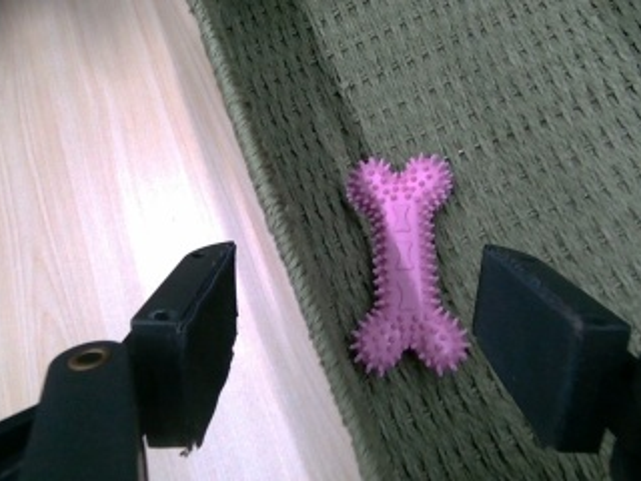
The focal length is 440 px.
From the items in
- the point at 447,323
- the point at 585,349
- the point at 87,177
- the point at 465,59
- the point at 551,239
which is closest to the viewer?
the point at 585,349

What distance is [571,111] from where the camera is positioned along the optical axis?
10.39 inches

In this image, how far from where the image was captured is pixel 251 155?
155 millimetres

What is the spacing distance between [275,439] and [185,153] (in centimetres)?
19.2

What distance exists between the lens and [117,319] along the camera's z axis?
275 millimetres

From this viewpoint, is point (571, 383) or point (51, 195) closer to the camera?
point (571, 383)

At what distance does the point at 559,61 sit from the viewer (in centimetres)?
27.3

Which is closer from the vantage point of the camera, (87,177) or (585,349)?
(585,349)

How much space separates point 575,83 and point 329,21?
6.50 inches

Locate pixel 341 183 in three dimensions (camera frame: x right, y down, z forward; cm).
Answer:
(1.3, -3.5, 27.1)

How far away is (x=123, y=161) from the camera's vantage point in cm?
30.3

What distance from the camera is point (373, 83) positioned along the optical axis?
0.941 feet

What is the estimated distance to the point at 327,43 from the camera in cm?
30.0

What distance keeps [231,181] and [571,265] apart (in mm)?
210

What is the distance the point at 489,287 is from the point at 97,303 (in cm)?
26.0

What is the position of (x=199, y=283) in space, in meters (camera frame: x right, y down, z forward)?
(-0.023, 0.008, 0.081)

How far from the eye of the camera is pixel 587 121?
0.856ft

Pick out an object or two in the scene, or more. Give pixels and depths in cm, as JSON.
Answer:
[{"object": "pink spiky bone toy", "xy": [405, 265], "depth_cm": 22.6}]
